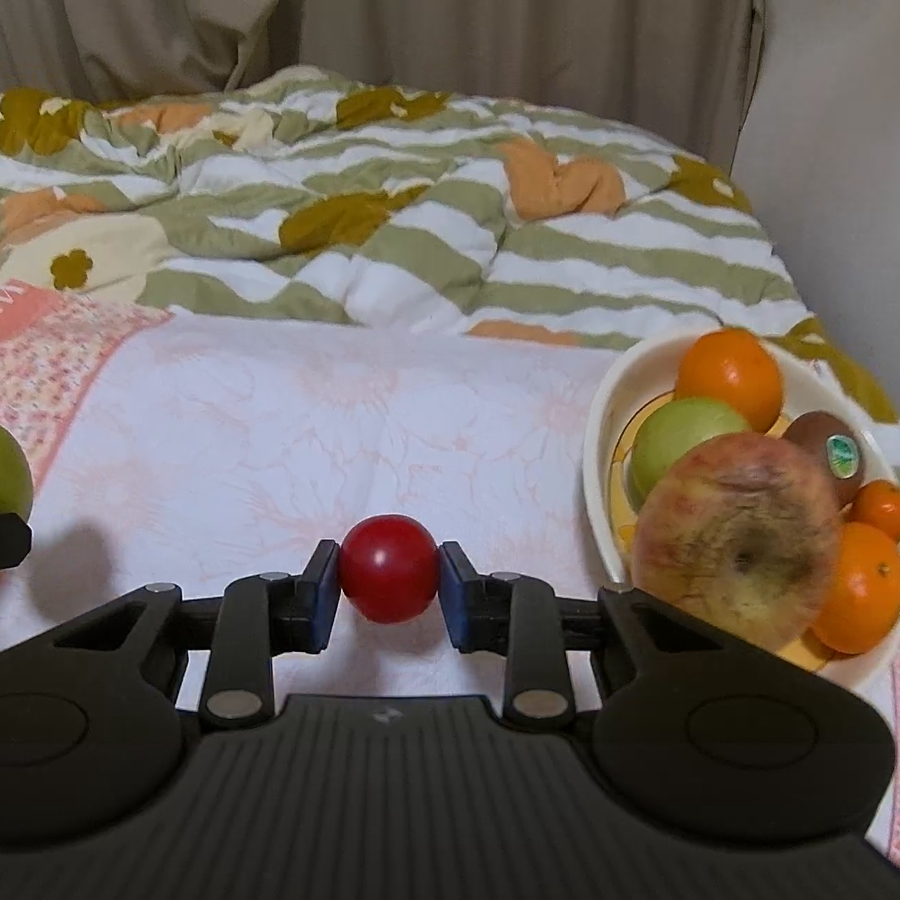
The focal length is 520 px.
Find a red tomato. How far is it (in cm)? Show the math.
Position in the image: (387, 556)
Opposite edges: (388, 515), (388, 622)
Apparent span = 622 - 515 = 107 px
Physical span ≈ 2.9 cm
Distance = focal length * physical span / apparent span = 520 * 2.9 / 107 = 14.1 cm
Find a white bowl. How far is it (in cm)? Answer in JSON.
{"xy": [640, 376], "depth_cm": 22.8}
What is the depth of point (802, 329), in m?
0.492
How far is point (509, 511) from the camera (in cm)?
21.9
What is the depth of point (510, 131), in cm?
80.3
